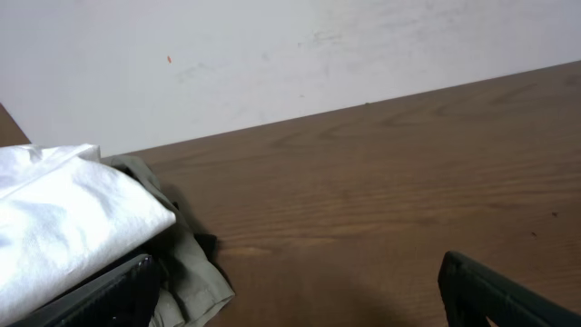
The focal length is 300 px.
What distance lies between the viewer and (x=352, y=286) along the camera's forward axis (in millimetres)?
268

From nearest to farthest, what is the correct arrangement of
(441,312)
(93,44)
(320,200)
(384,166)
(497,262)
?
(441,312)
(497,262)
(320,200)
(384,166)
(93,44)

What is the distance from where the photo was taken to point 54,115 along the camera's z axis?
0.591 metres

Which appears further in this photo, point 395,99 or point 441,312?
point 395,99

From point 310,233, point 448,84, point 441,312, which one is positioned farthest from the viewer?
point 448,84

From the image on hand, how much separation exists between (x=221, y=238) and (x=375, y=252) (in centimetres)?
17.9

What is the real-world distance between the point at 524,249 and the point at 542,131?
0.238 m

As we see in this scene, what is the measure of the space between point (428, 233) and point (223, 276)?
215 millimetres

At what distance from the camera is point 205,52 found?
21.36 inches

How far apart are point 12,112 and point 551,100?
98.9 cm

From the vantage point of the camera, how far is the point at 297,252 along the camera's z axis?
31.4cm

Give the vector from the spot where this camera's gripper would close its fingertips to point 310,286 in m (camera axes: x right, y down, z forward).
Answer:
(0.018, 0.082, 0.181)

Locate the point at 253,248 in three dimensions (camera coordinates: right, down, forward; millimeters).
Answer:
(-44, 95, 331)

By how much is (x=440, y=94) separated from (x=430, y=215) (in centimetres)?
35.3

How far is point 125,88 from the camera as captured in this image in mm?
570

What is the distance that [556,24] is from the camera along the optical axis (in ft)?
1.796

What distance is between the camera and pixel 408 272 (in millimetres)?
268

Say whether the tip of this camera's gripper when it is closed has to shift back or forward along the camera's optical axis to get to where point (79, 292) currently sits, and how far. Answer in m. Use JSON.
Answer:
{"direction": "back", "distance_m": 0.027}

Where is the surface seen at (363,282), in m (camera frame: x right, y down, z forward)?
(0.065, 0.108, 0.270)

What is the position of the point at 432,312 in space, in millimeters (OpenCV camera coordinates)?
(112, 119, 235)

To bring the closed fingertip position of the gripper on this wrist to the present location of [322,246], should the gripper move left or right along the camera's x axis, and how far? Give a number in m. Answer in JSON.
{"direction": "right", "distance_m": 0.033}

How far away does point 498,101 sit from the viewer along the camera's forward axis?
1.672ft

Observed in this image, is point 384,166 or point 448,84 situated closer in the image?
point 384,166

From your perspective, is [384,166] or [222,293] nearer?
[222,293]

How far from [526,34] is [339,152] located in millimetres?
441

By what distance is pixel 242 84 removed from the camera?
0.577 meters

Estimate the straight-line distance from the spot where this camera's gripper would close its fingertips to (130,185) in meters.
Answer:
0.196
